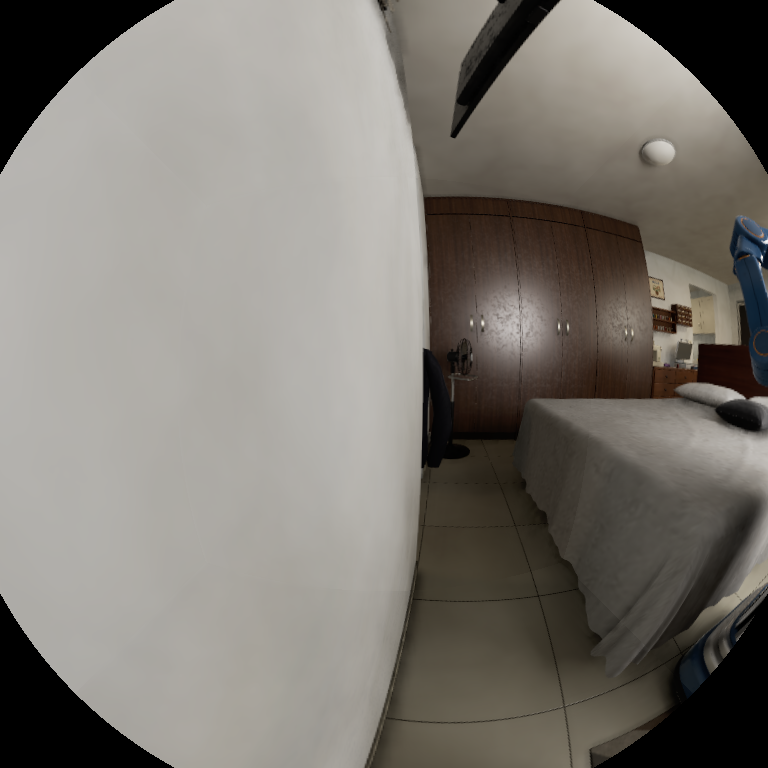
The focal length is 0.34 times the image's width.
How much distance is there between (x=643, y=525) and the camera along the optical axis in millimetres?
347

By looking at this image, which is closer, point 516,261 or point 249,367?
point 249,367

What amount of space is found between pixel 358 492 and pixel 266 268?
5.36 inches

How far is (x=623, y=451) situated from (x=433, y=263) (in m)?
2.138

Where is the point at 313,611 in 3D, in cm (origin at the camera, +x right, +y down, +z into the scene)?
(-3.2, 10.2, 8.4)

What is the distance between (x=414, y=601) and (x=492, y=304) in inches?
88.65

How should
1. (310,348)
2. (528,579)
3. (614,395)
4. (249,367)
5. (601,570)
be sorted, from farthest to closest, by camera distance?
(614,395)
(528,579)
(601,570)
(310,348)
(249,367)

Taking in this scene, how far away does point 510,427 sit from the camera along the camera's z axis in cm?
226.1

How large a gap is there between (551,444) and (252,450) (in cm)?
128.9

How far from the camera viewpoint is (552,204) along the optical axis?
1857mm

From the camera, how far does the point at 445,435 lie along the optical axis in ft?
4.529

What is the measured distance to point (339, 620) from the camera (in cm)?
11.0

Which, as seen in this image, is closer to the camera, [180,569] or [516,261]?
[180,569]

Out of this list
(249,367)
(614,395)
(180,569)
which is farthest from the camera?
(614,395)

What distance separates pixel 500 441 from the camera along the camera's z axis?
2.276m

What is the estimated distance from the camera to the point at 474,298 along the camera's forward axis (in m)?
2.188

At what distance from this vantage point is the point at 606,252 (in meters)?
1.793

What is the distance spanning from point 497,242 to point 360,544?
8.585 feet

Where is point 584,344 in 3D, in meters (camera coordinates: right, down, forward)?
(1.924, -0.379, 2.001)

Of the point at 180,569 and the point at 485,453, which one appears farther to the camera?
the point at 485,453

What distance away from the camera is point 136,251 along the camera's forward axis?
2.6cm

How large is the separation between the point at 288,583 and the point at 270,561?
1.7 cm

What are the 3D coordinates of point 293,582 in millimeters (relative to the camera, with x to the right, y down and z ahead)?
(-33, 73, 74)
